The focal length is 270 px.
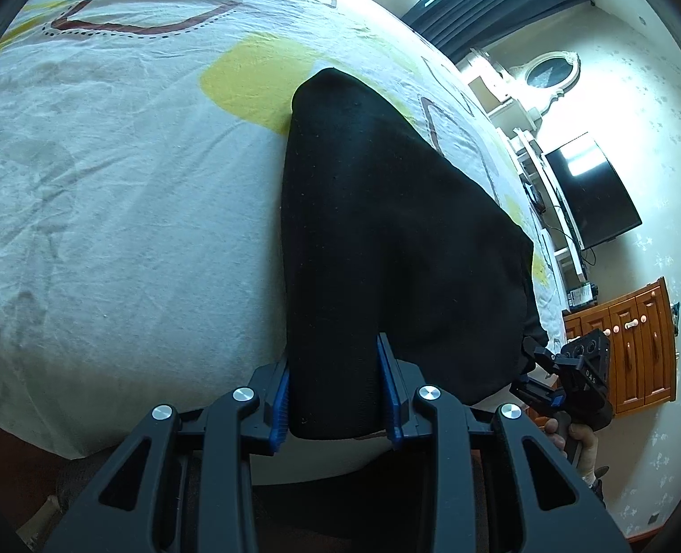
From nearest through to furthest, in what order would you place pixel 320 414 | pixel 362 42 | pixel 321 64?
pixel 320 414 < pixel 321 64 < pixel 362 42

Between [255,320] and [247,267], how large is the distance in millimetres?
28

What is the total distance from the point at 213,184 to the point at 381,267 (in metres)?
0.103

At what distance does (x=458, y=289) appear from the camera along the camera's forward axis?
181 millimetres

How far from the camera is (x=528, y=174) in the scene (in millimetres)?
1727

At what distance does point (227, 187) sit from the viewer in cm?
14.2

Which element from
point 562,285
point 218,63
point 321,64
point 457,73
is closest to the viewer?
point 218,63

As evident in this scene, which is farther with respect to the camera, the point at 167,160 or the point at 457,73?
the point at 457,73

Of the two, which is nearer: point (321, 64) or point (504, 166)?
point (321, 64)

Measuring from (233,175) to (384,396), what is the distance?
0.462ft

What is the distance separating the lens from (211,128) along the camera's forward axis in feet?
0.470

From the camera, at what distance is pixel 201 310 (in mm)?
116

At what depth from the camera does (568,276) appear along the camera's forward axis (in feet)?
4.588

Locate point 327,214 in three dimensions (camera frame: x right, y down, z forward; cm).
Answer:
(-0.6, -2.9, 12.6)

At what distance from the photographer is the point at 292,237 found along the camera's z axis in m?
0.127

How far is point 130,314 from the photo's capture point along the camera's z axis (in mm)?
93

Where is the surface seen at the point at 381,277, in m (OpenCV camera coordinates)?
(0.020, 0.001, 0.134)

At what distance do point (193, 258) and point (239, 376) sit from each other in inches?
2.43

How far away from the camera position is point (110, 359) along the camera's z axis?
83 mm

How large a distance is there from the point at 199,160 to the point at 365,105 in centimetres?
12.3

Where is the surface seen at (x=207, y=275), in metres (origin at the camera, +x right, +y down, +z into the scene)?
(-0.064, 0.000, 0.122)

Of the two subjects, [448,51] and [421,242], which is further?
[448,51]

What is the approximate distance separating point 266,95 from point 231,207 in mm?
119
